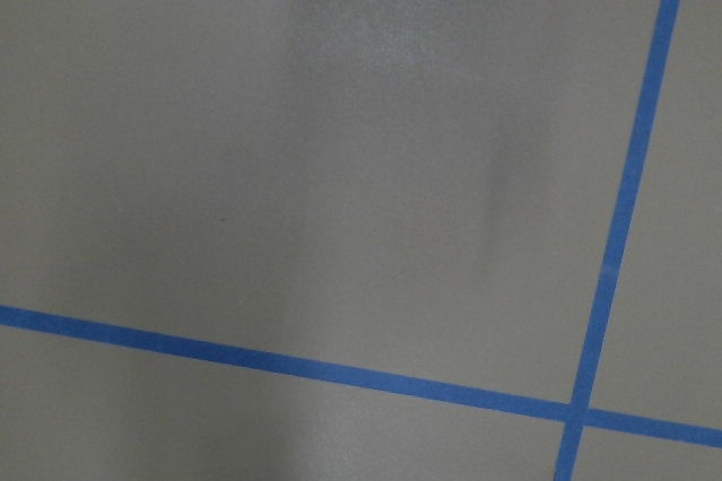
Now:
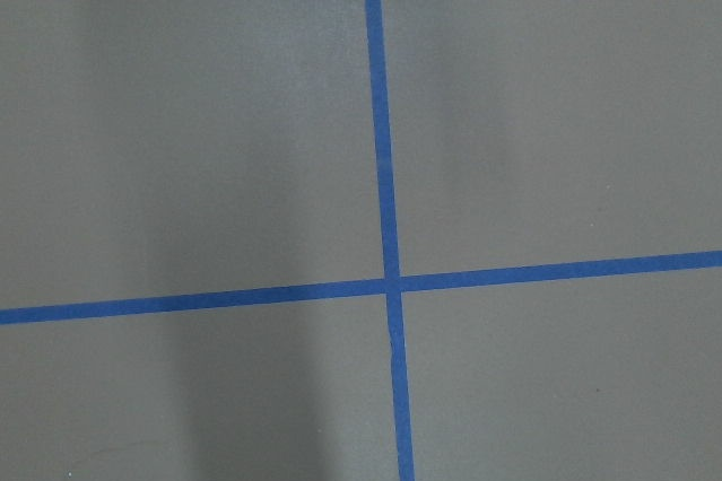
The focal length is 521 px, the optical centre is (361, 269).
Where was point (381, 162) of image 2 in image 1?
[605, 268]
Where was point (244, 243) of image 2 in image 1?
[417, 319]
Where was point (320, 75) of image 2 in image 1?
[567, 145]
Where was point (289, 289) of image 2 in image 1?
[454, 388]
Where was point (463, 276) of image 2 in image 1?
[656, 424]
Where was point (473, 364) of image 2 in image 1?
out of view
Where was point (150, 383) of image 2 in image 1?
[254, 456]
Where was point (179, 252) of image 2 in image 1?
[334, 309]
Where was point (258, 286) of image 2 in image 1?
[418, 374]
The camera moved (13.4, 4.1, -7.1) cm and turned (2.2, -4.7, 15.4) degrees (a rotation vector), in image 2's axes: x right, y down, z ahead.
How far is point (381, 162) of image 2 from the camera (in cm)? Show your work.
Same point in image 1: (605, 268)
Lens distortion: small
With the camera's turn undone = (605, 268) rotated by (-2.2, 4.7, -15.4) degrees = (651, 215)
Disparity in x = 651 - 381 = 270 px
Pixels from centre = 651 - 361 = 290 px
Depth = (focal length * move right - pixels from centre * move ahead) / disparity = (521 * 13.4 - 290 * (-7.1)) / 270 = (6981.4 - (-2059)) / 270 = 9040.4 / 270 = 33.5 cm
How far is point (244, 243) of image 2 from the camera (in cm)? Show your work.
Same point in image 1: (417, 319)
Lens distortion: small
With the camera's turn undone = (417, 319) rotated by (-2.2, 4.7, -15.4) degrees = (475, 317)
Disparity in x = 475 - 244 = 231 px
Pixels from centre = 475 - 361 = 114 px
Depth = (focal length * move right - pixels from centre * move ahead) / disparity = (521 * 13.4 - 114 * (-7.1)) / 231 = (6981.4 - (-809.4)) / 231 = 7790.8 / 231 = 33.7 cm
